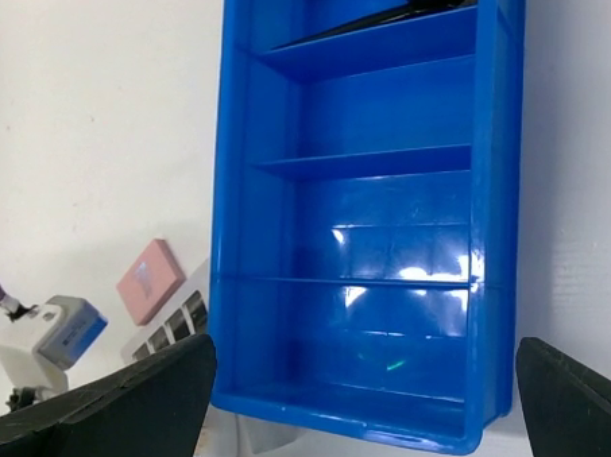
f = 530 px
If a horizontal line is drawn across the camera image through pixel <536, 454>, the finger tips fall above it.
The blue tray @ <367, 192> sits 26.6 centimetres from the gripper's fingertips.
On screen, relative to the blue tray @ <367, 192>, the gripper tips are lower.
